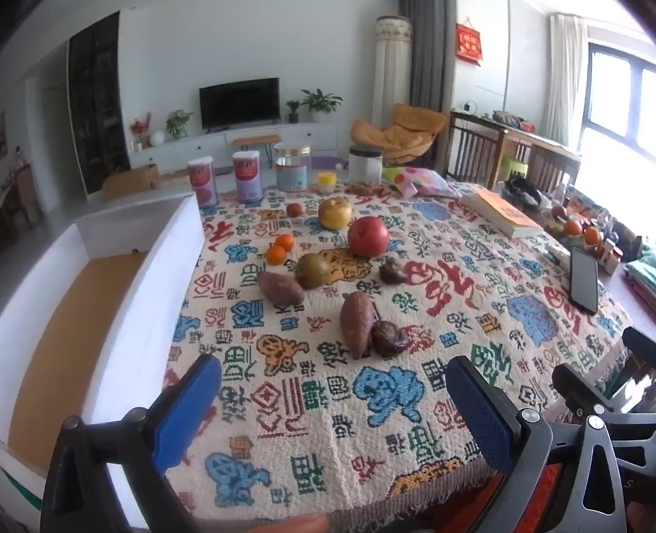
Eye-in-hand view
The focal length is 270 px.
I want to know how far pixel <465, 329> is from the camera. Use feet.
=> About 1.1 feet.
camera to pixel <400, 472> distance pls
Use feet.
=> About 0.6 feet.
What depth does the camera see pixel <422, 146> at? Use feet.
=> About 6.2 feet.
